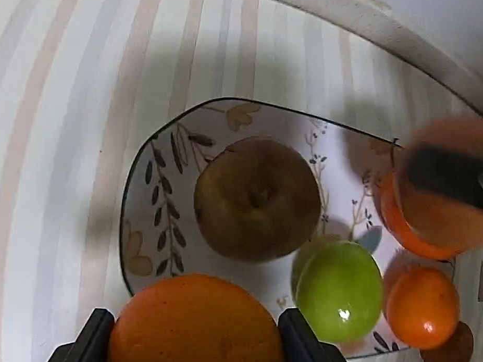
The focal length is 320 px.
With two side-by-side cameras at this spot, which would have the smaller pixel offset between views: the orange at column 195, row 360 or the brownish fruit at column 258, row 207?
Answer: The brownish fruit.
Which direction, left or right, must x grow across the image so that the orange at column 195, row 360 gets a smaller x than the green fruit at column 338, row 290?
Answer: Right.
